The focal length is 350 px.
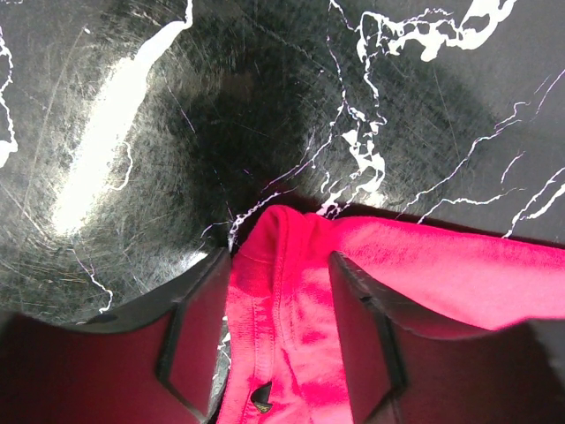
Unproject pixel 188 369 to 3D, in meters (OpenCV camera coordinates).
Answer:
(-0.023, 0.037, 0.082)

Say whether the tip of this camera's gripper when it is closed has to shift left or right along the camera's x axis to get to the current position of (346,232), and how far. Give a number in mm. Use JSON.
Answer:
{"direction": "right", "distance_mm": 30}

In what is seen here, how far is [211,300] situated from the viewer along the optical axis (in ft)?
0.35

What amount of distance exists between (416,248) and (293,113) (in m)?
0.09

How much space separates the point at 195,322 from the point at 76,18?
0.330ft

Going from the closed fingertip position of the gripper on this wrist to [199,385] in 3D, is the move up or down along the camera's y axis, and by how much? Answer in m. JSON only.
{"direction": "down", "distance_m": 0.028}

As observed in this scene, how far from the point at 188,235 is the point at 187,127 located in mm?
46

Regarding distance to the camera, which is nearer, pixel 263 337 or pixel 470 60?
pixel 470 60

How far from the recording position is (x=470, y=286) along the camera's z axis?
0.18 meters

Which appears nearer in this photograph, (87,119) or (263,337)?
(87,119)

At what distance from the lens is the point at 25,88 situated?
11.2cm

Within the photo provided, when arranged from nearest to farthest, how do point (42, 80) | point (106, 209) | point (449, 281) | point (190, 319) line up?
point (190, 319)
point (42, 80)
point (106, 209)
point (449, 281)

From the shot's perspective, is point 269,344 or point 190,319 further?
point 269,344

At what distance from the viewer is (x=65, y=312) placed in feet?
0.49

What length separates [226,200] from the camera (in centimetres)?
14.3

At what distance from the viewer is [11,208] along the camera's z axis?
0.13m

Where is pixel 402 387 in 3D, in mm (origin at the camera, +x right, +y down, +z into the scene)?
(21, 31, 62)

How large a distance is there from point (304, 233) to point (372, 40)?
8.0cm

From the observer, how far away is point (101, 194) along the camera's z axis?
0.433ft

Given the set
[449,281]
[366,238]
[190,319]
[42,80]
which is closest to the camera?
[190,319]

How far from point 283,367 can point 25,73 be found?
164mm

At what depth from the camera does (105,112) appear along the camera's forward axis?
0.12 m

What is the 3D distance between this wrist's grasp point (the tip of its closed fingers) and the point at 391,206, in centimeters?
5.8

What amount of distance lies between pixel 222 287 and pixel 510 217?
0.15m

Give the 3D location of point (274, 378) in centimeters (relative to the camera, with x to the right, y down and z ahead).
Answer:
(-0.5, 8.6, 18.0)

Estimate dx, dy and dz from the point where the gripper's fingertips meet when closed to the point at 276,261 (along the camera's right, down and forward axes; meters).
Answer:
(-0.001, 0.000, -0.004)

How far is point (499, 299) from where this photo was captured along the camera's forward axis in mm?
192
